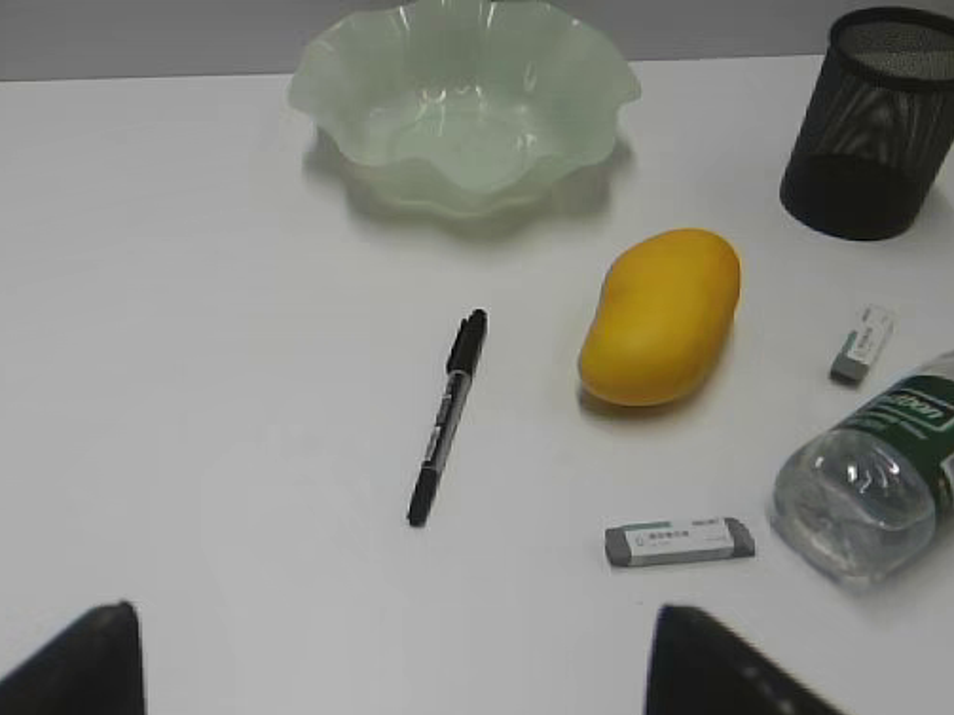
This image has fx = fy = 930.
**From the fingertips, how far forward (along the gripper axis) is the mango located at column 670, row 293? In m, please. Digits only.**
0.339

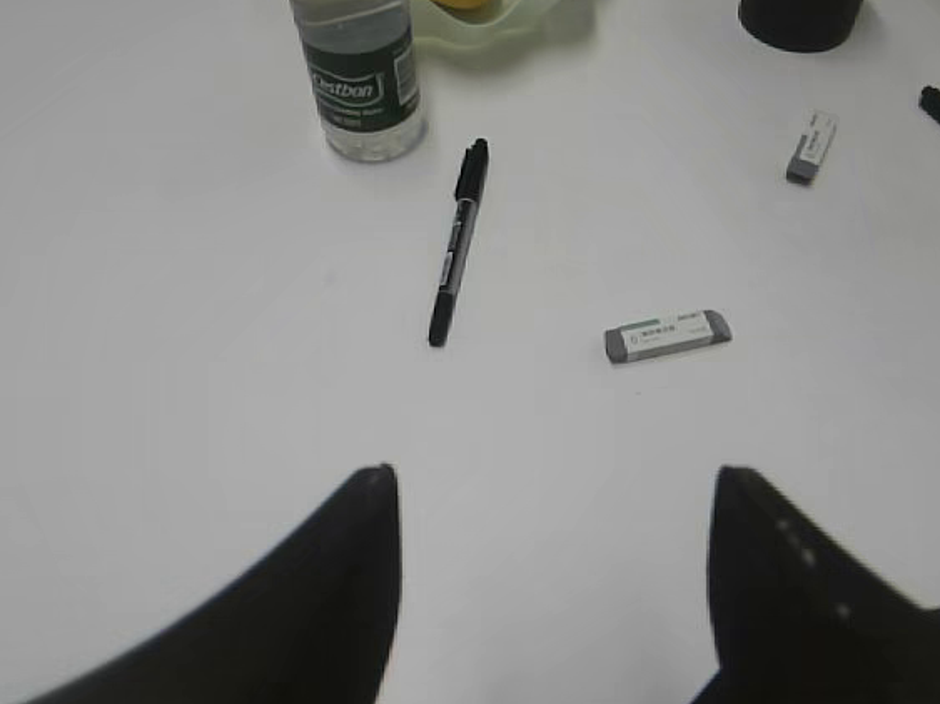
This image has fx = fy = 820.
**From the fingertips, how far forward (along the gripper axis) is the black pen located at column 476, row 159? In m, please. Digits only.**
0.369

